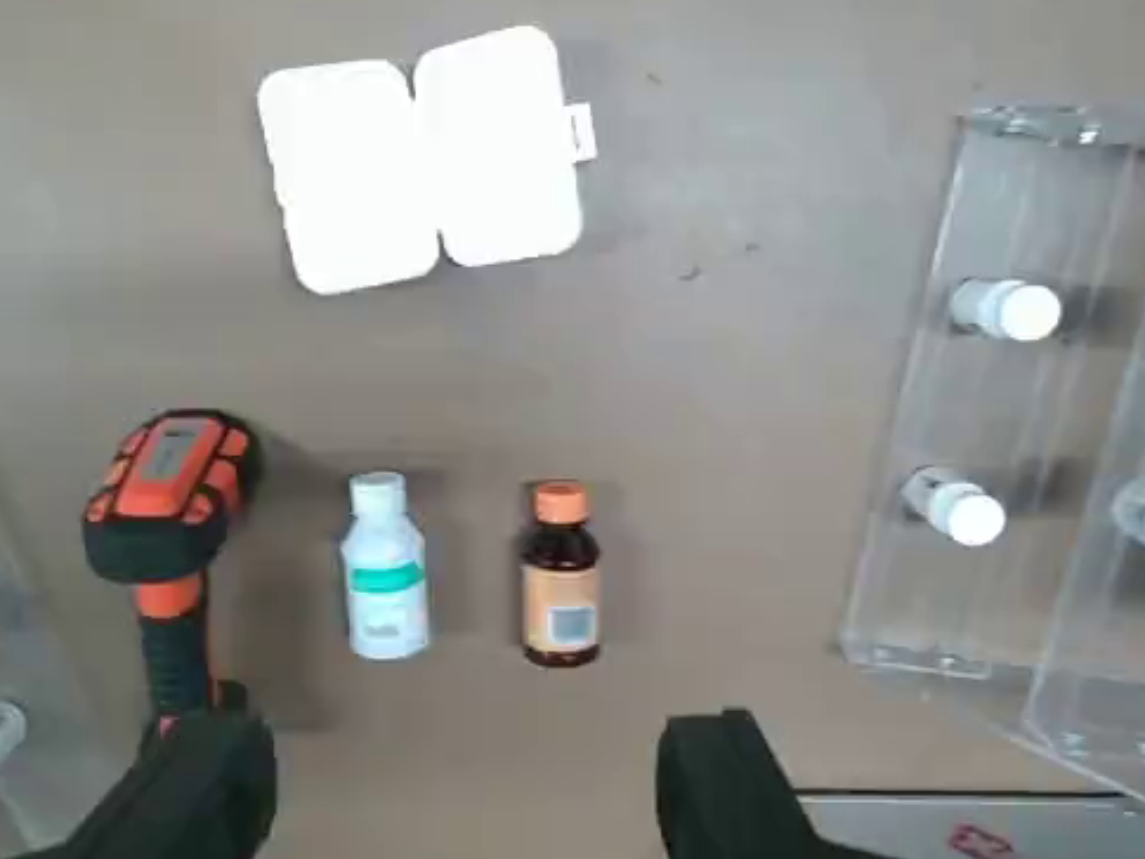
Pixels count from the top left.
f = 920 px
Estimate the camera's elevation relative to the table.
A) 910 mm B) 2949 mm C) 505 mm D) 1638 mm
C
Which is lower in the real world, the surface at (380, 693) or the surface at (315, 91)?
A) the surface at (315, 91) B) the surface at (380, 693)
B
